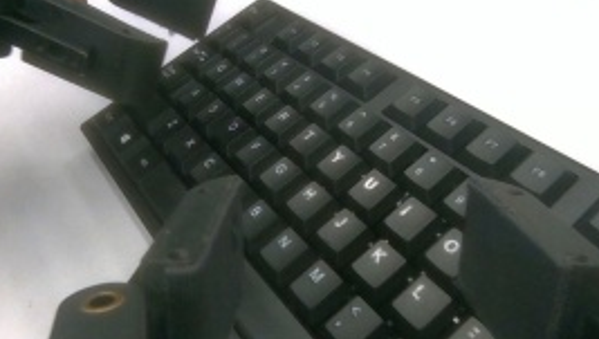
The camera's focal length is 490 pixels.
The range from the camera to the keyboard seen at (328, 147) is 7.8 inches.
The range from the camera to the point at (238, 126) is 8.6 inches.
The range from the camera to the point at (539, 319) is 2.9 inches.
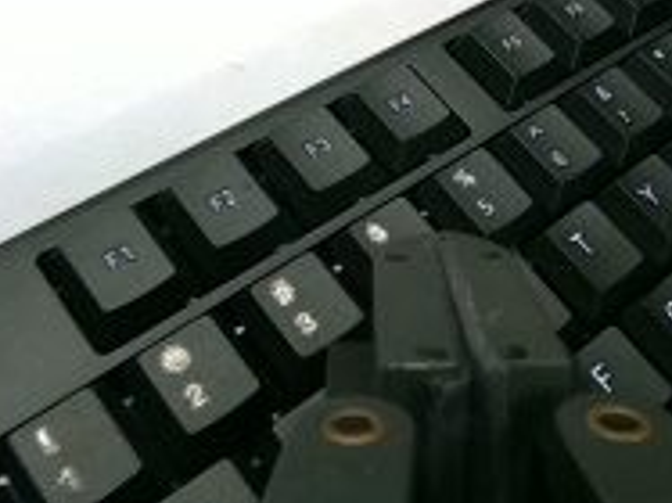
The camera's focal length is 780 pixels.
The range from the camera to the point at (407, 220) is 5.1 inches.
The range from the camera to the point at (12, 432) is 4.1 inches.
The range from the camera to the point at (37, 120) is 6.2 inches.
